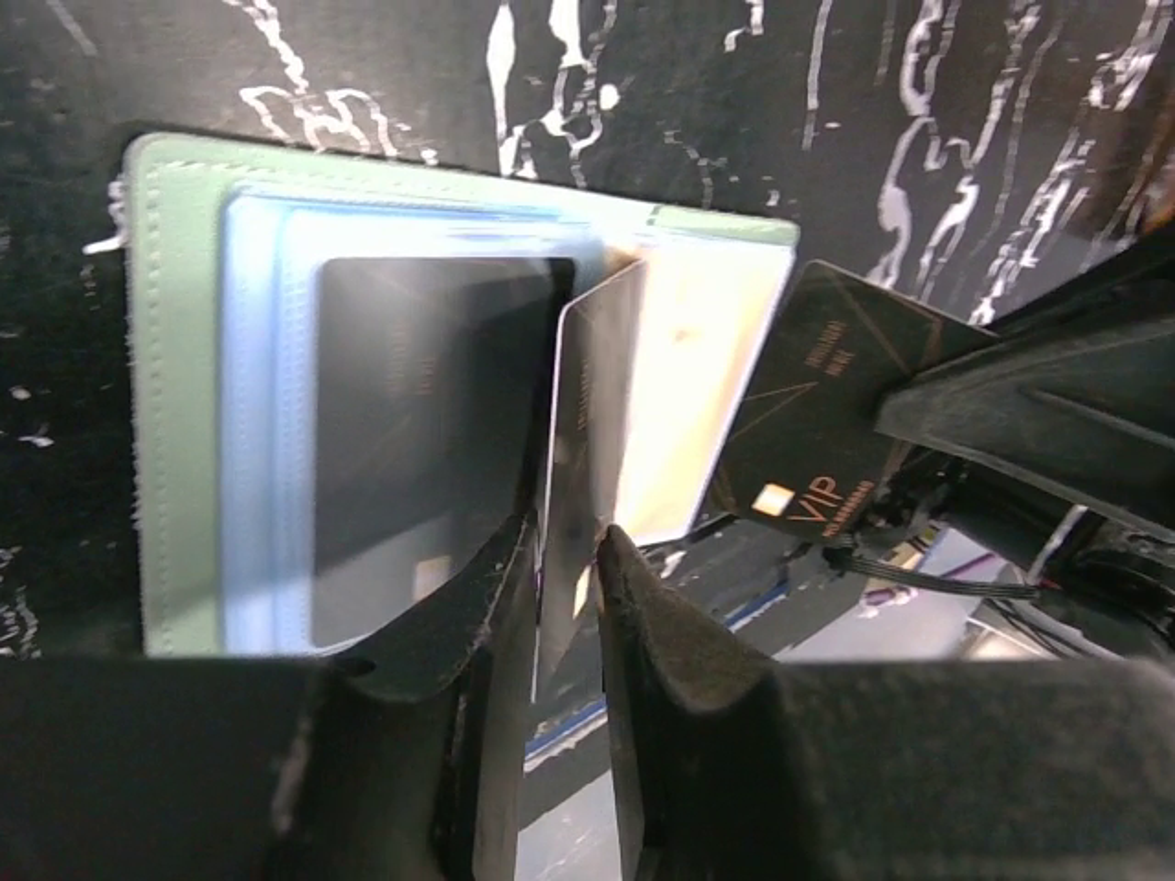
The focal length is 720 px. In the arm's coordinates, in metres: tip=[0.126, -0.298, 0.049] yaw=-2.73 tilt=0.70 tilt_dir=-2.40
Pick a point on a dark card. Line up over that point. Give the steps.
Dark card: at (597, 325)
Where the gripper would land: (488, 466)
Error right in the picture ≈ 0.026 m
Error up in the picture ≈ 0.031 m
Picture right, in the arm's axes = (cos(yaw), sin(yaw)) = (cos(-2.73), sin(-2.73)) = (-0.916, -0.400)
Picture up, in the arm's axes = (-sin(yaw), cos(yaw)) = (0.400, -0.916)
Move = error right · picture right + error up · picture up = 0.026 · (-0.916, -0.400) + 0.031 · (0.400, -0.916) = (-0.011, -0.039) m
Goal = tip + move = (0.126, -0.298) + (-0.011, -0.039) = (0.115, -0.337) m
Distance to move = √((-0.011)² + (-0.039)²) = 0.041 m
Lined up already (within 0.02 m)? 0.041 ≥ 0.02, so no
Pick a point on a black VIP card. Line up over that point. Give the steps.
Black VIP card: at (805, 459)
Where the gripper would land: (488, 466)
Error right in the picture ≈ 0.091 m
Error up in the picture ≈ -0.028 m
Picture right, in the arm's axes = (cos(yaw), sin(yaw)) = (cos(-2.73), sin(-2.73)) = (-0.916, -0.400)
Picture up, in the arm's axes = (-sin(yaw), cos(yaw)) = (0.400, -0.916)
Move = error right · picture right + error up · picture up = 0.091 · (-0.916, -0.400) + (-0.028) · (0.400, -0.916) = (-0.095, -0.011) m
Goal = tip + move = (0.126, -0.298) + (-0.095, -0.011) = (0.031, -0.309) m
Distance to move = √((-0.095)² + (-0.011)²) = 0.096 m
Lined up already (within 0.02 m)? 0.096 ≥ 0.02, so no
